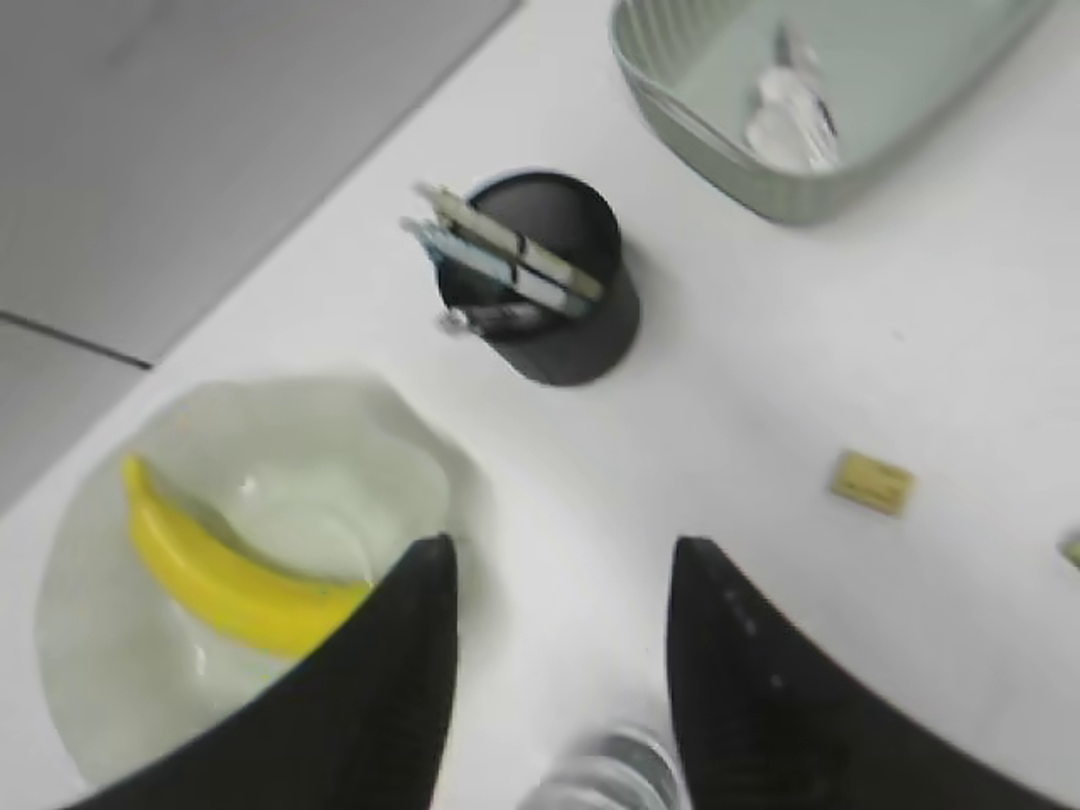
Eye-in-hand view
Hey, quick question: would the yellow eraser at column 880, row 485 be too wide for the gripper if the fingers open to 1 cm?
(A) Yes
(B) No
-> A
Horizontally in the photo, is the path from the pen holder at column 552, row 210 to the yellow eraser to the right or to the left?
(A) left
(B) right
-> B
On screen, is the pen holder at column 552, row 210 positioned down or up compared with the yellow eraser?
(A) up
(B) down
-> A
